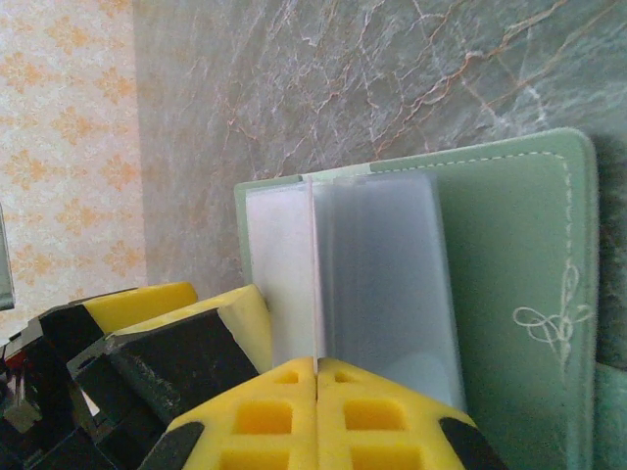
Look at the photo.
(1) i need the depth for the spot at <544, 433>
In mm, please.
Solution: 77 mm
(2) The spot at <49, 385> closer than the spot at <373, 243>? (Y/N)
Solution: N
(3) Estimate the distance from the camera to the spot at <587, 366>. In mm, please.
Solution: 70 mm
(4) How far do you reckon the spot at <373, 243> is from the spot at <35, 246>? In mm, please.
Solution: 634 mm
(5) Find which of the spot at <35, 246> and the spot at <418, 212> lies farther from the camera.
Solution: the spot at <35, 246>
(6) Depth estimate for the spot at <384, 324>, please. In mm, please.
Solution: 107 mm
